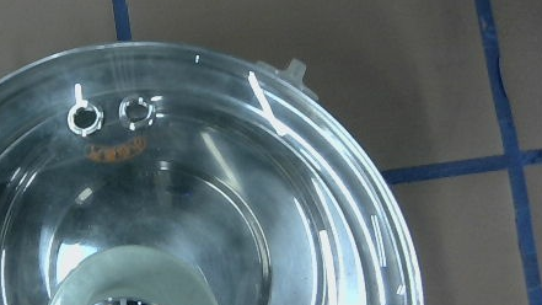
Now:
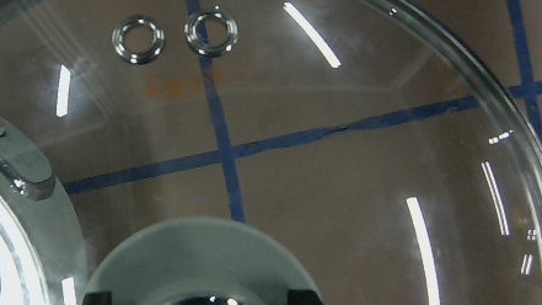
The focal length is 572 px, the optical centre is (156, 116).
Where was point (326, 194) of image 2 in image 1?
out of view
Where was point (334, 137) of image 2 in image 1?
out of view
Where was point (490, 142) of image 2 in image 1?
out of view
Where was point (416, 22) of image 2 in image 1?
out of view
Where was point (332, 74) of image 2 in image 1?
out of view
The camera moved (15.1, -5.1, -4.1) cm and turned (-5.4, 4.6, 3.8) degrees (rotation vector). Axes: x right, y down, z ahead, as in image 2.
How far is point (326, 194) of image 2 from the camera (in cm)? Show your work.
Same point in image 1: out of view, so can't triangulate
Estimated depth ≈ 43.5 cm
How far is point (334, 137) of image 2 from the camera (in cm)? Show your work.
Same point in image 1: out of view, so can't triangulate
Estimated depth ≈ 43.4 cm
